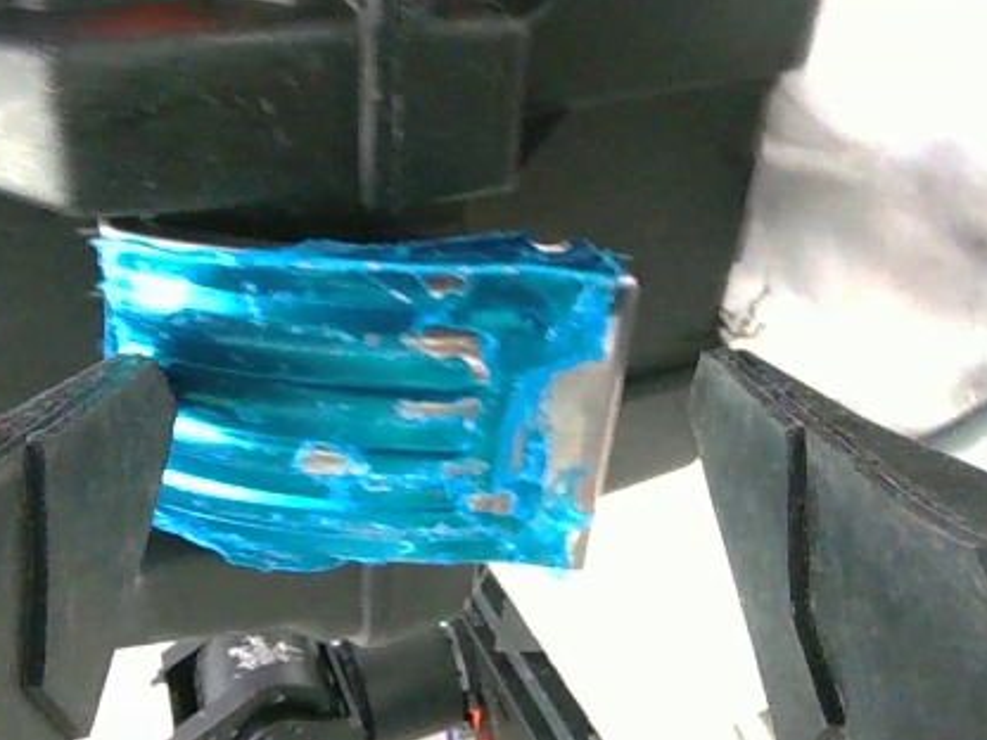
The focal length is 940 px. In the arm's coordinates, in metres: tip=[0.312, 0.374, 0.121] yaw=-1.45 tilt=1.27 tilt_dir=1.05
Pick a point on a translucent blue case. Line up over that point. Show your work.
Translucent blue case: pixel (357, 425)
Going straight down, the gripper lands at: (431, 374)
Offset right in the image: about -0.001 m
Offset up in the image: about -0.007 m
Image right, in the arm's axes = (cos(yaw), sin(yaw)) = (cos(-1.45), sin(-1.45)) = (0.121, -0.993)
Image up, in the arm's axes = (-sin(yaw), cos(yaw)) = (0.993, 0.121)
Move = offset right * image right + offset up * image up = -0.001 * (0.121, -0.993) + (-0.007) * (0.993, 0.121) = (-0.007, 0.000) m
New position = tip + move = (0.312, 0.374) + (-0.007, 0.000) = (0.305, 0.374) m
Distance to move = sqrt((-0.007)^2 + 0.000^2) = 0.007 m
Lined up already (within 0.02 m)? 0.007 < 0.02, so yes
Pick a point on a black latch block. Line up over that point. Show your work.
Black latch block: pixel (418, 93)
Going straight down, the gripper lands at: (431, 374)
Offset right in the image: about 0.008 m
Offset up in the image: about 0.045 m
Image right, in the arm's axes = (cos(yaw), sin(yaw)) = (cos(-1.45), sin(-1.45)) = (0.121, -0.993)
Image up, in the arm's axes = (-sin(yaw), cos(yaw)) = (0.993, 0.121)
Move = offset right * image right + offset up * image up = 0.008 * (0.121, -0.993) + 0.045 * (0.993, 0.121) = (0.046, -0.002) m
New position = tip + move = (0.312, 0.374) + (0.046, -0.002) = (0.358, 0.372) m
Distance to move = sqrt(0.046^2 + (-0.002)^2) = 0.046 m
Lined up already (within 0.02 m)? 0.046 >= 0.02, so no
